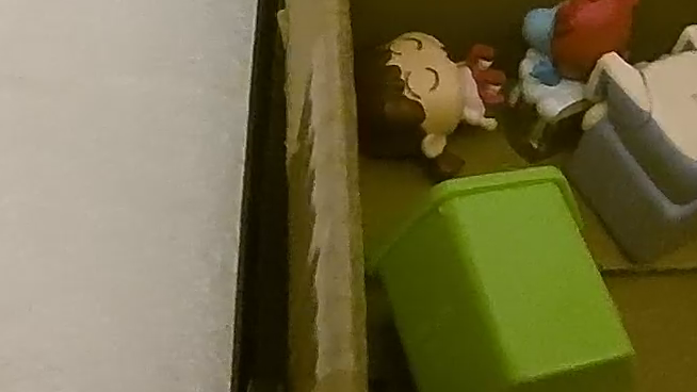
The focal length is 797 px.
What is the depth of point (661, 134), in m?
0.193
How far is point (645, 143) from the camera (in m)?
0.199
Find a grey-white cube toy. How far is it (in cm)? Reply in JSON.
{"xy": [679, 147], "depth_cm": 18.9}
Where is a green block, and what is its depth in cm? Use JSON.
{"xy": [503, 306], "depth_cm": 16.2}
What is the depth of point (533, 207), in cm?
17.5
